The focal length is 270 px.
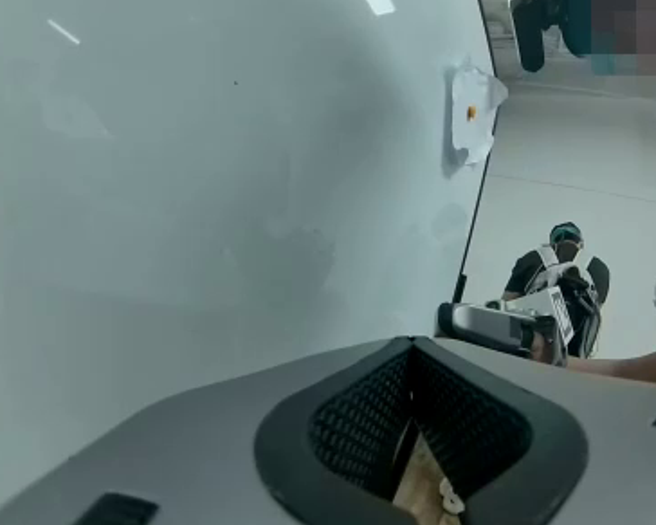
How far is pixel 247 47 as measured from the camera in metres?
0.170

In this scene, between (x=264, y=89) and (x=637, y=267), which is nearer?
(x=264, y=89)

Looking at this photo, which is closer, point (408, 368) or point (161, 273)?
point (408, 368)

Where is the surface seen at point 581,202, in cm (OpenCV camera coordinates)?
(179.9, -35.3, 138.2)

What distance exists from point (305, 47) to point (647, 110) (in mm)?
2894

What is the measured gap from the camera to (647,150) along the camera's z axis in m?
1.041

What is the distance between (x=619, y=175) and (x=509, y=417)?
2.446 meters

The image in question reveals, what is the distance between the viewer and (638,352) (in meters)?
1.077

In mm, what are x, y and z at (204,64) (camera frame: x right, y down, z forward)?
(-93, -126, 157)

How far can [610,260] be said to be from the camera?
1244mm

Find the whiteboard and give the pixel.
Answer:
(101, 98)

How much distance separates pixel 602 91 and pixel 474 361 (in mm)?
2916

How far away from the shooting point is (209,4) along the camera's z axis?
137 millimetres

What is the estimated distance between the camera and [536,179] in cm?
159.1

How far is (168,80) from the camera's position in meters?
0.147

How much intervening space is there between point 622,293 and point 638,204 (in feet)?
2.268

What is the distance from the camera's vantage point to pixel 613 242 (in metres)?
1.232

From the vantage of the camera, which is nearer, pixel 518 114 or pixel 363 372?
pixel 363 372
